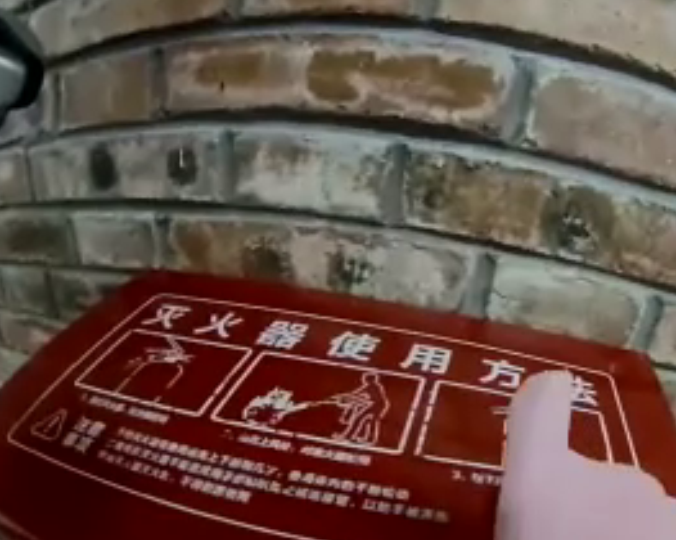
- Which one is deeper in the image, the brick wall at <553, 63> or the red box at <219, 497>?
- the brick wall
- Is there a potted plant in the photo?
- No, there is no potted plant in view.
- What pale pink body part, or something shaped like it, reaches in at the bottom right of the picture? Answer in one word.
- Finger
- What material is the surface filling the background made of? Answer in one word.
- Brick
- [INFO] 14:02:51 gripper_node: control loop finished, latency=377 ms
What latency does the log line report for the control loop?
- The log line reports a latency of 377 ms.
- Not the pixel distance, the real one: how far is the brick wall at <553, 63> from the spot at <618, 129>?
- about 52 millimetres
